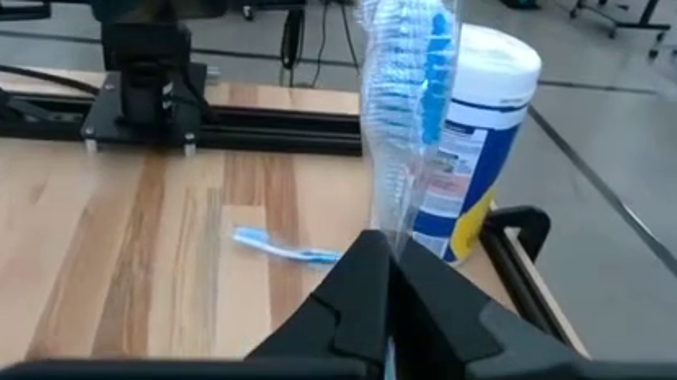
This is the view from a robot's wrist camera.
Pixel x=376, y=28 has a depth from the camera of 105 millimetres.
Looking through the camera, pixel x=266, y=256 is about 498 millimetres away.
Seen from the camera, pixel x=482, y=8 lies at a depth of 4586 millimetres.
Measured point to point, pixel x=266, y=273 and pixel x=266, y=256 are 22 millimetres apart.
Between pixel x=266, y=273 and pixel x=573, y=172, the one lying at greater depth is pixel x=573, y=172.
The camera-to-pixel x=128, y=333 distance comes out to 407 millimetres.
